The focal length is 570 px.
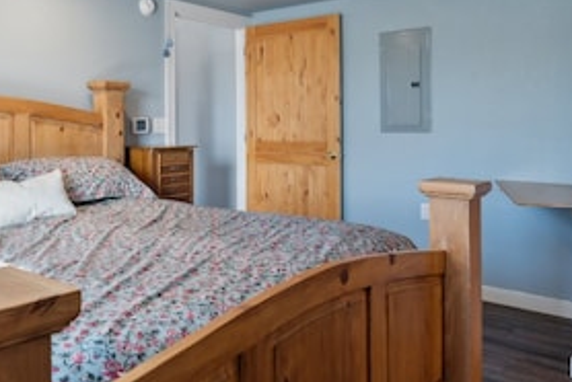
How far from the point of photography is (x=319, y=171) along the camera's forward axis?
4734 mm

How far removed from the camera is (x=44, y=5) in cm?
331

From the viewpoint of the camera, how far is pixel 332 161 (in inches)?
183

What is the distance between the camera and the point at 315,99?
4.67 m

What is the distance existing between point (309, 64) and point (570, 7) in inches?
72.8

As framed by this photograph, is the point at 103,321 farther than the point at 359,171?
No

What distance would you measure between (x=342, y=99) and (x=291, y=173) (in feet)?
2.53

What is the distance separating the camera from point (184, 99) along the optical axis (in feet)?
18.2

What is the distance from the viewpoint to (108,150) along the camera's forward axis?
3.64m

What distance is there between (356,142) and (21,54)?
260 centimetres

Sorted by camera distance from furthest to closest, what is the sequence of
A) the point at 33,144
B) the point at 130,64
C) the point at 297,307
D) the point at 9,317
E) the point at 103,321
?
the point at 130,64 → the point at 33,144 → the point at 297,307 → the point at 103,321 → the point at 9,317

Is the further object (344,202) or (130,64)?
(344,202)

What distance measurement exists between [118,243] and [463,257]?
1301 millimetres

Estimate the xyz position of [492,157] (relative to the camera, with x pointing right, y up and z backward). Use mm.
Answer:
(1372, 261, -4084)

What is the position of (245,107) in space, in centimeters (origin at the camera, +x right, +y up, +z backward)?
(-38, 76, -503)

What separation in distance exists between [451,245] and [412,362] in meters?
0.46

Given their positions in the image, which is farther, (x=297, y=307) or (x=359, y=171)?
(x=359, y=171)

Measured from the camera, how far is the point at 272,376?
1.50m

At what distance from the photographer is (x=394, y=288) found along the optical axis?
6.62 feet

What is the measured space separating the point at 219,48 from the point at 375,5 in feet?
6.32

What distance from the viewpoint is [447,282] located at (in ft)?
7.72

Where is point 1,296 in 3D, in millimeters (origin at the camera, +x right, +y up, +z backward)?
(-368, -135, -709)

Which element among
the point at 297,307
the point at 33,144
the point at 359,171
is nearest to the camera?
the point at 297,307
